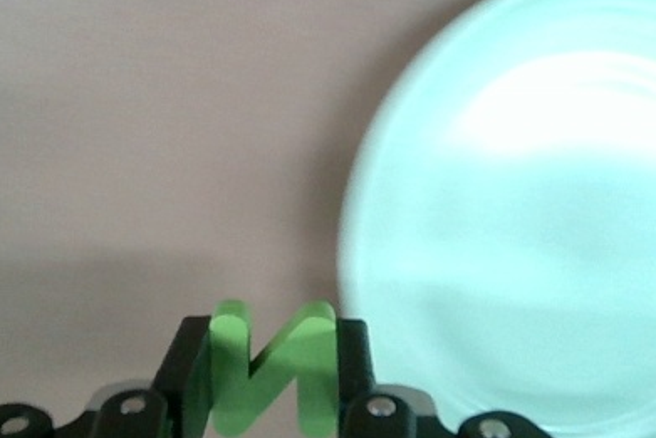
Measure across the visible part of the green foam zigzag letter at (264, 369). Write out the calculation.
True span: about 2.8 cm
Edges: (212, 371), (338, 368)
Span in pixels = sqrt((338 - 212)^2 + (371 - 368)^2) = 126 px
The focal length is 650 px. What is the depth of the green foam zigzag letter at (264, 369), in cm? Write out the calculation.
Depth = focal length * true span / span in pixels = 650 * 2.8 / 126 = 14.4 cm
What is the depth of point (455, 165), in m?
0.225
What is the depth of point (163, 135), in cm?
22.1
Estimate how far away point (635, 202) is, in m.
0.238
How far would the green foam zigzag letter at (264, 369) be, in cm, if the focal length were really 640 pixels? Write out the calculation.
Depth = focal length * true span / span in pixels = 640 * 2.8 / 126 = 14.2 cm
